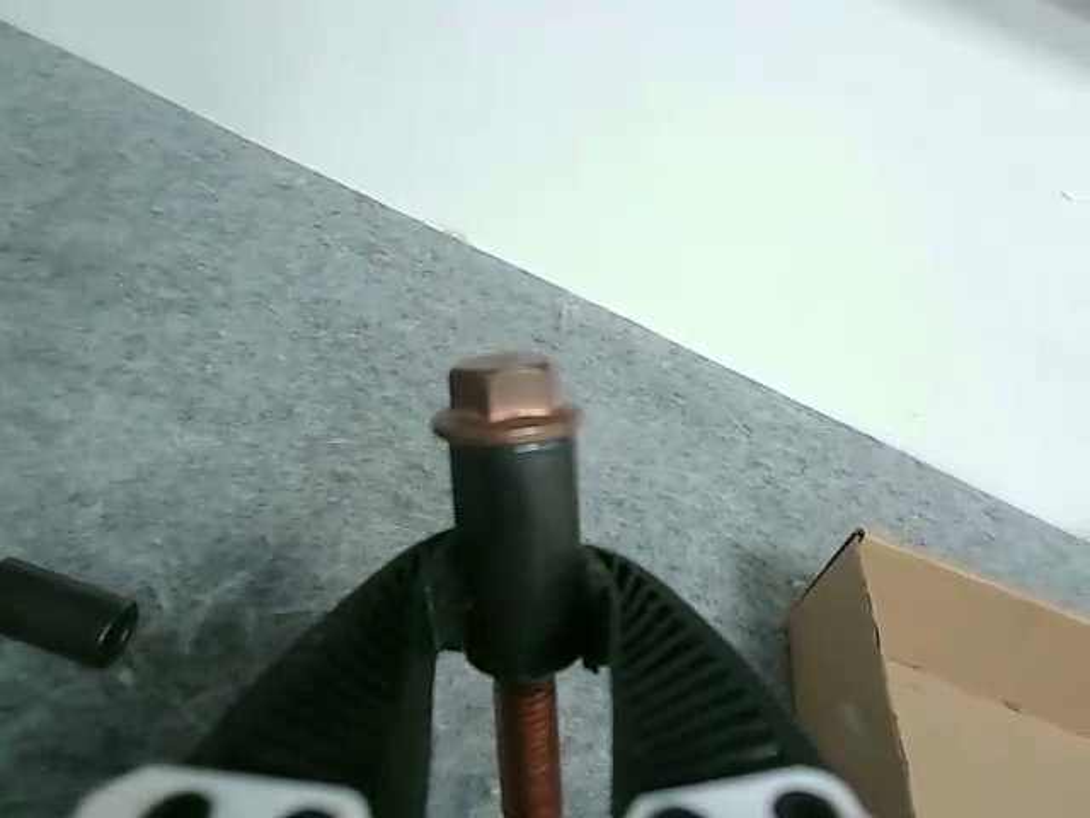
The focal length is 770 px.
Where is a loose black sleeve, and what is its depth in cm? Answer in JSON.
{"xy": [67, 610], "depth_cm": 18.7}
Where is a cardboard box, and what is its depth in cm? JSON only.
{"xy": [954, 672], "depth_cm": 29.2}
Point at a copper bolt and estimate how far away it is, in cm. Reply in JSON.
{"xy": [503, 394], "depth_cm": 10.9}
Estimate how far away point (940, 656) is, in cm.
28.9
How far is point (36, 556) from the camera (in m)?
0.210
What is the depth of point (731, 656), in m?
0.096
